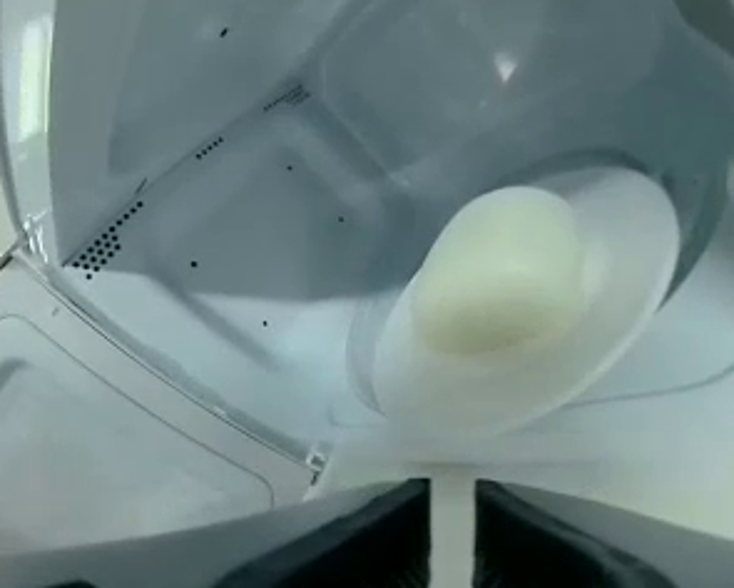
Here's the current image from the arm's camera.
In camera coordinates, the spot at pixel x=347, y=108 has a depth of 33.4 cm.
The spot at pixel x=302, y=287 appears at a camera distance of 29.4 cm.
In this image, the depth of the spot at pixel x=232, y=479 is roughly 23.0 cm.
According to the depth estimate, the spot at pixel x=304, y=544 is 6.7 cm from the camera.
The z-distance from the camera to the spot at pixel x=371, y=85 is 30.9 cm.
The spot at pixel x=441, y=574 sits 16.0 cm from the camera.
